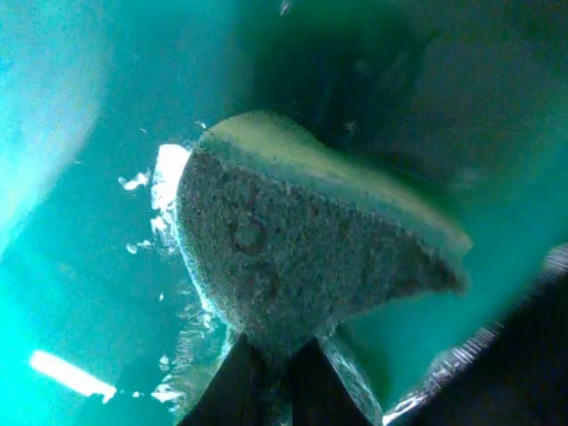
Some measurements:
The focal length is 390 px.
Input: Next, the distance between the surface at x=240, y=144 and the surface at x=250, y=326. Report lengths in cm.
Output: 3.8
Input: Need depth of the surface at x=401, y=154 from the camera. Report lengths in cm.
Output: 9.4
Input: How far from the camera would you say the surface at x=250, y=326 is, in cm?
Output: 8.2
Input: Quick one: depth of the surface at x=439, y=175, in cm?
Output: 9.6
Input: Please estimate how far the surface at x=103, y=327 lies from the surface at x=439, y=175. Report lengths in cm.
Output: 11.1
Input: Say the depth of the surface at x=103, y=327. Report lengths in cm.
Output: 12.2
